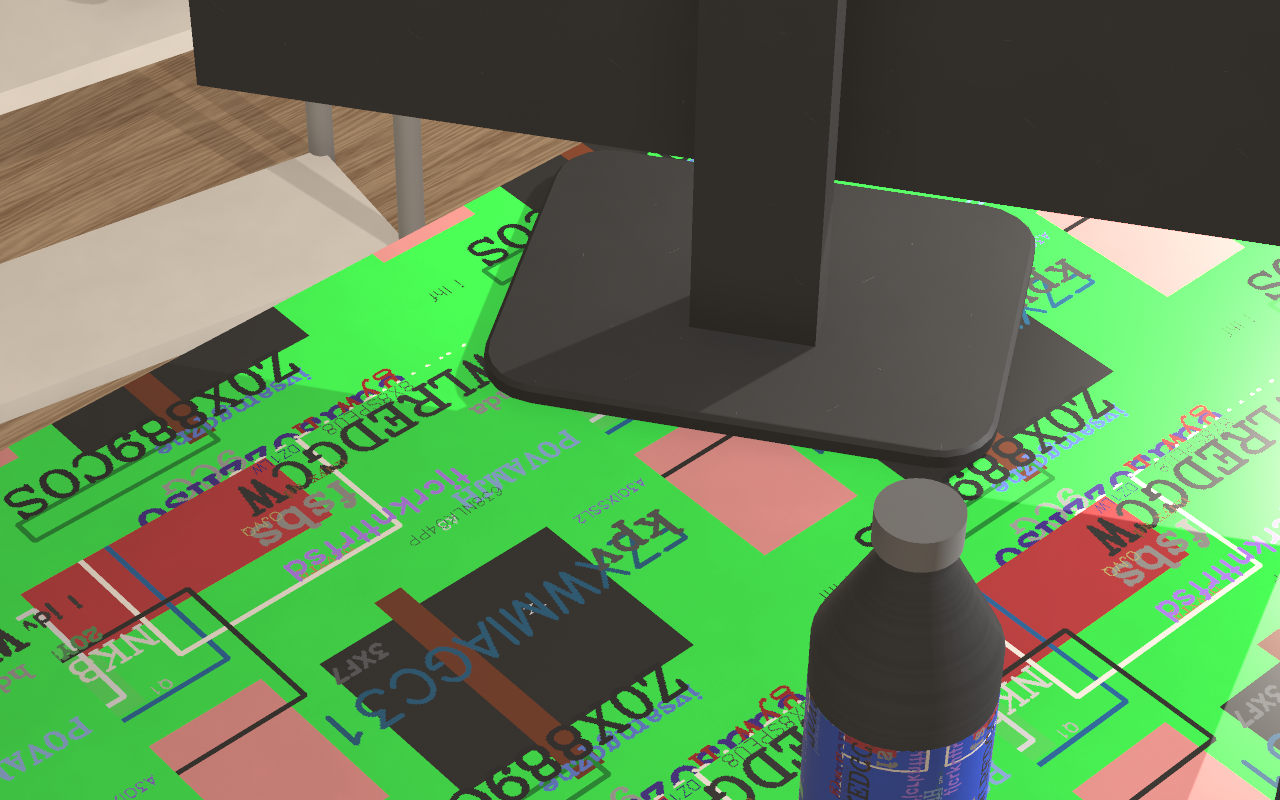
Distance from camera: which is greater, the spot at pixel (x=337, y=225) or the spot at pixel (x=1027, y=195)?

The spot at pixel (x=337, y=225).

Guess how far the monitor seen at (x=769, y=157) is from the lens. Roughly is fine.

About 1.3 m.

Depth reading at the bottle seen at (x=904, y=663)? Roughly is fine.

About 1.0 m.

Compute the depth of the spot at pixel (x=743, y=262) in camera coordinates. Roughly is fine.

About 1.3 m.

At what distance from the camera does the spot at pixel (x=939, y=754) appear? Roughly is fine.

About 1.0 m.

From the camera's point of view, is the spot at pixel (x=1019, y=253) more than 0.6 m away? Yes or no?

Yes.

